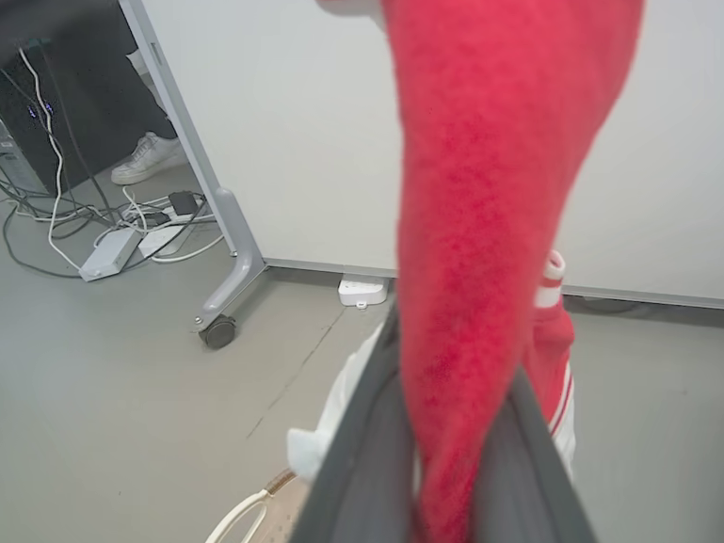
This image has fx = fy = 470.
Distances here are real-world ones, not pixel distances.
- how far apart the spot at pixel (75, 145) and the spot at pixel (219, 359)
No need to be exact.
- 43 in
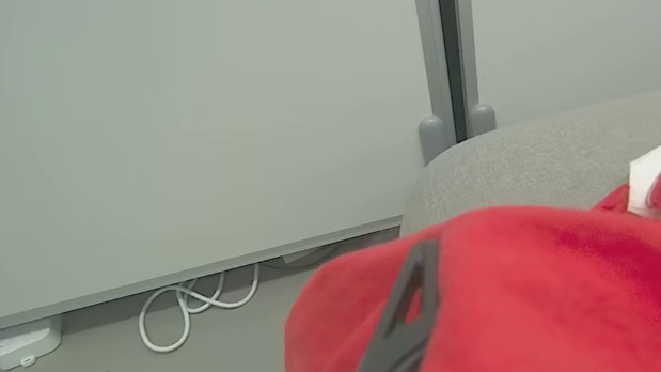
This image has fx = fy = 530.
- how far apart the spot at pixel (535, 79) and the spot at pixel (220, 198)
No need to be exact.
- 20 in
